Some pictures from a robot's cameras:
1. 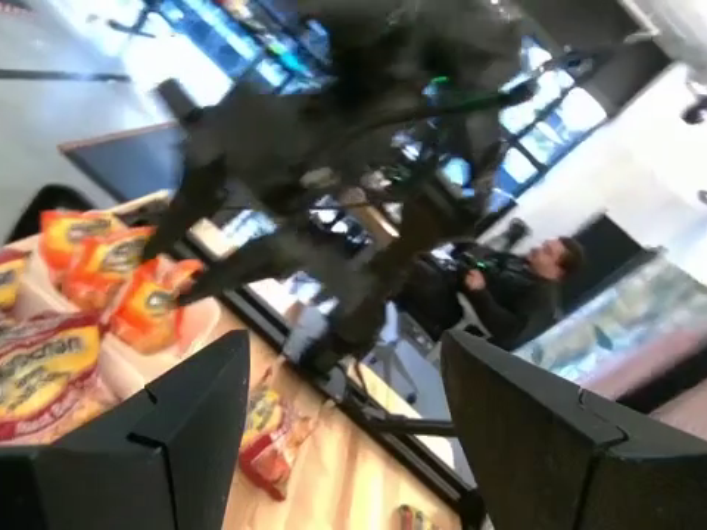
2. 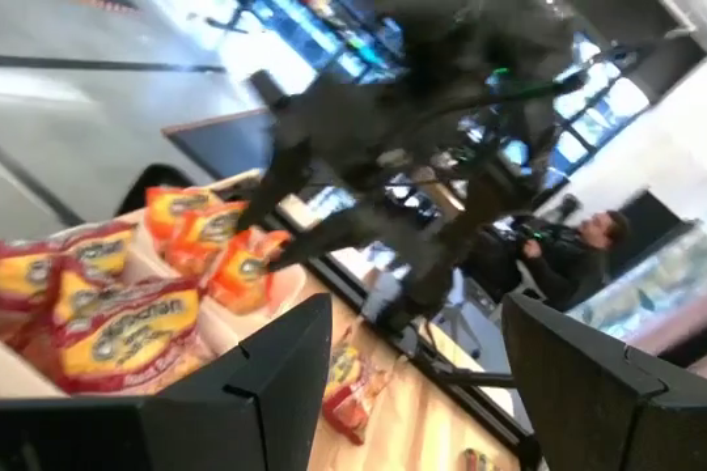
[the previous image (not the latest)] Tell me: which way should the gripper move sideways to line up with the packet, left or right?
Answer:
left
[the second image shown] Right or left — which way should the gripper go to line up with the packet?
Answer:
left
